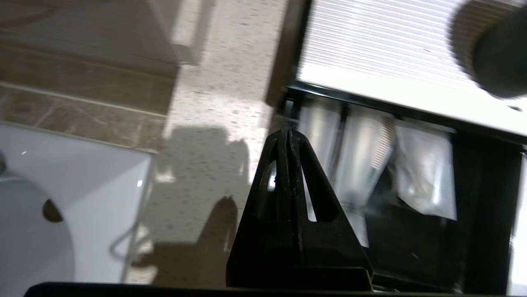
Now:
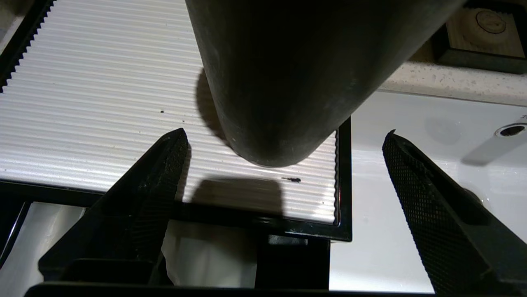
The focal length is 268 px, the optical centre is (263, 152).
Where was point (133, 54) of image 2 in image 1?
out of view
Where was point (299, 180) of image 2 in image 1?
[517, 108]
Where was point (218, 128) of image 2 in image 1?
[466, 66]
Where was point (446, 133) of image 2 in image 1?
out of view
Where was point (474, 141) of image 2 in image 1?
out of view
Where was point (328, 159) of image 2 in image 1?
out of view
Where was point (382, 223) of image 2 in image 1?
hidden
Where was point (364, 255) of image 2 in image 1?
hidden
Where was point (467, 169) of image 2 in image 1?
out of view
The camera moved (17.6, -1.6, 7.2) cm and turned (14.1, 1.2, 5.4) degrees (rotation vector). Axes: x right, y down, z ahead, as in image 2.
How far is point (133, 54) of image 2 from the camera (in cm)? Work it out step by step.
In image 1: out of view, so can't triangulate
Depth ≈ 16.7 cm
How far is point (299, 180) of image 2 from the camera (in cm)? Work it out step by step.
In image 1: (517, 108)
Lens distortion: small
Without the rotation = (517, 108) rotated by (-14.1, -1.2, -5.4) degrees = (500, 152)
Disparity in x = 500 − 299 = 201 px
Pixels from centre = 500 − 263 = 237 px
Depth = (focal length × move right − pixels from centre × move ahead) / disparity = (268 × 17.6 − 237 × 7.2) / 201 = (4716.8 − 1706.4) / 201 = 3010.4 / 201 = 15.0 cm
